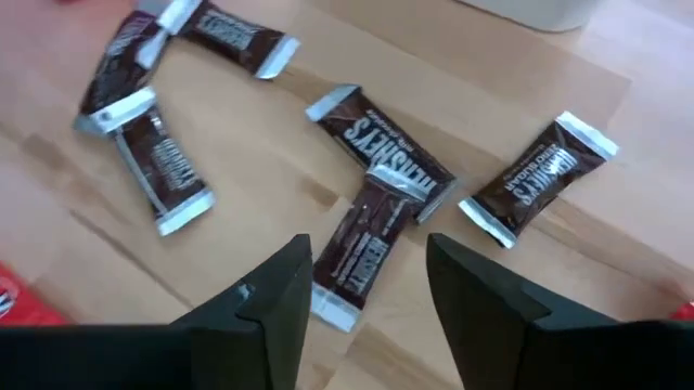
**Question:** Who's closer to the camera, the point at (x=381, y=274) or the point at (x=92, y=163)?
**Answer:** the point at (x=381, y=274)

**Question:** What's the camera's distance to the point at (x=330, y=138)? Use mm.
**Answer:** 186mm

**Question:** i need the depth for the point at (x=519, y=62)
Use mm.
**Answer:** 187mm

**Question:** distance from camera to the point at (x=352, y=124)? Use mm.
**Answer:** 178mm

**Question:** What's the camera depth reading for the point at (x=205, y=99)? Use mm.
**Answer:** 199mm

